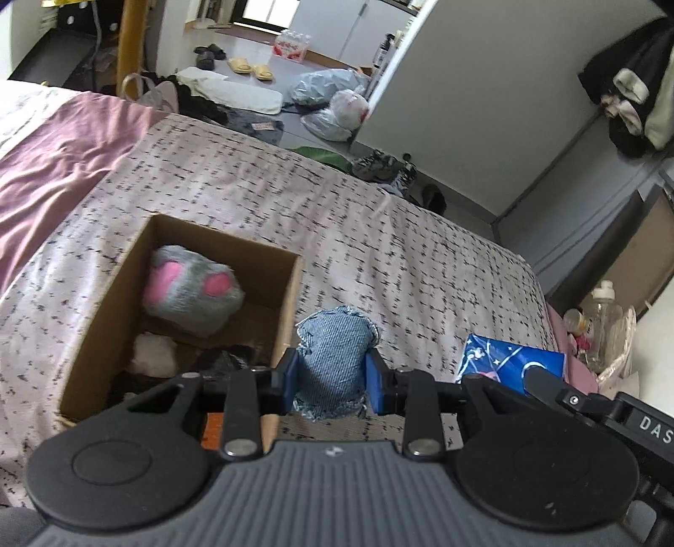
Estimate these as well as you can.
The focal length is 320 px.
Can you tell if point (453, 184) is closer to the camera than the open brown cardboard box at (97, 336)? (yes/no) No.
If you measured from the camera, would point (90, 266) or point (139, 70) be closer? That's point (90, 266).
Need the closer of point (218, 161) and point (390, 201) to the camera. Point (218, 161) is closest.
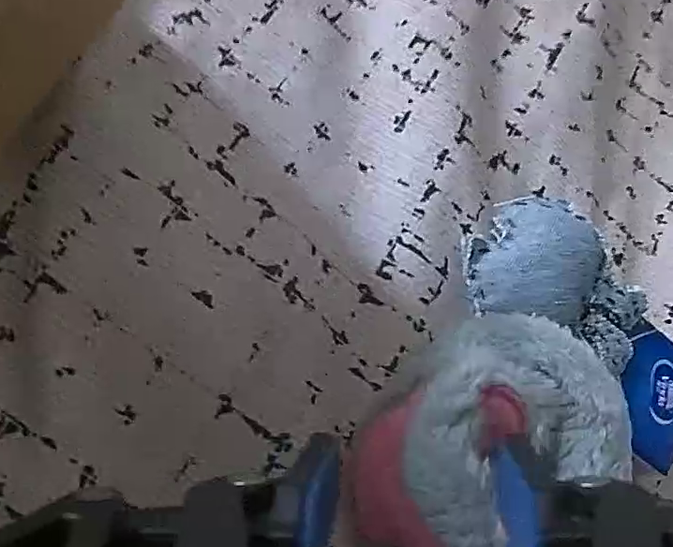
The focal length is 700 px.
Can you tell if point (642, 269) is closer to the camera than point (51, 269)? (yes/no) No.
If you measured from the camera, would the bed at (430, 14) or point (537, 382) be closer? That's point (537, 382).
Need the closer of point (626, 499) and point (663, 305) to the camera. Point (626, 499) is closest.
